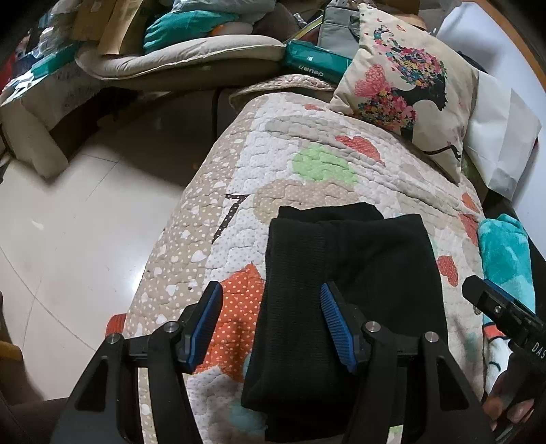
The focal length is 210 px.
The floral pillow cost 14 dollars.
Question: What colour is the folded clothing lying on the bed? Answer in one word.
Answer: Black

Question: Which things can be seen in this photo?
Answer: A bed with a patterned cover, dark folded clothing, a floral pillow, teal fabric, a tiled floor and black gripper fingers.

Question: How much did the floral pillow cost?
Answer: 14 dollars

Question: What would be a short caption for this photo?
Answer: Gripper over dark clothing on a bed

Question: Answer this for the image: the point @ (307, 164) closer to the camera than pixel (170, 319)? Answer yes or no.
Answer: no

